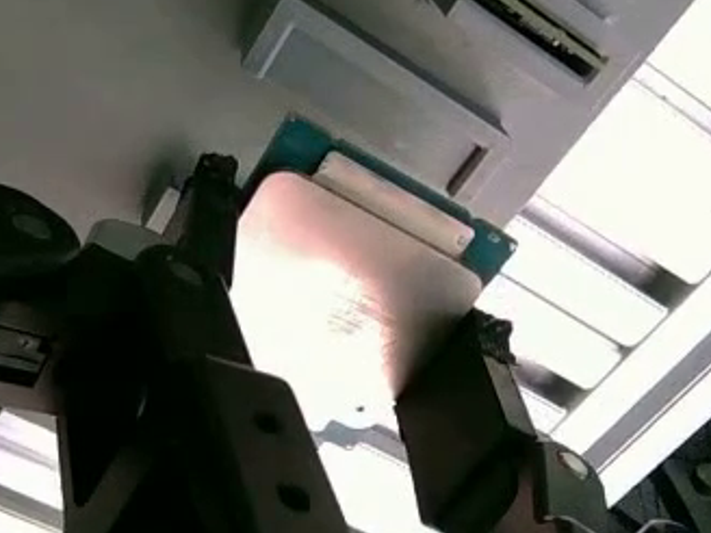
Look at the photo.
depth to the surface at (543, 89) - 8 inches.
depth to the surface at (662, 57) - 8 inches.
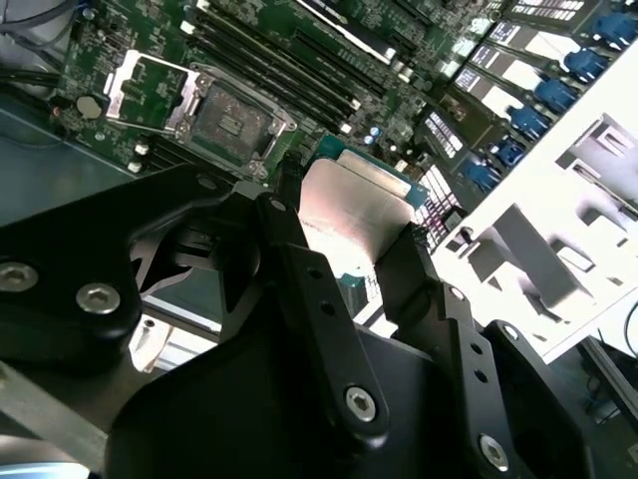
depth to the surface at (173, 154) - 15 inches.
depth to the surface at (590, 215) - 17 inches.
